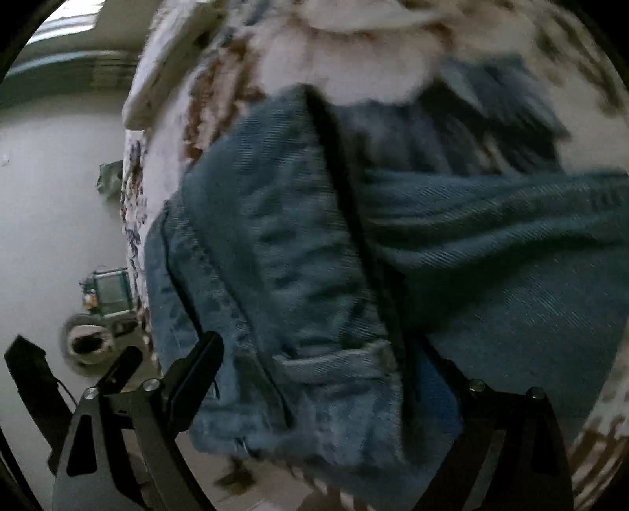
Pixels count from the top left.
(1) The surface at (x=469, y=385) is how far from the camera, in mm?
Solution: The camera is 60 mm from the surface at (x=469, y=385).
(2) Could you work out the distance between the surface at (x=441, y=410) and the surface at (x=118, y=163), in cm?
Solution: About 175.4 cm apart.
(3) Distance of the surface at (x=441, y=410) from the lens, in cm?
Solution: The camera is 6.5 cm from the surface at (x=441, y=410).
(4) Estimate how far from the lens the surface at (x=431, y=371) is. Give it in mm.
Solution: Maybe 73 mm.
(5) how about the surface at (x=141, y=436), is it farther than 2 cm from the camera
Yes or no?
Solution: Yes.
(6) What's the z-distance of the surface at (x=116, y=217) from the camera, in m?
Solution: I'd estimate 1.179 m.
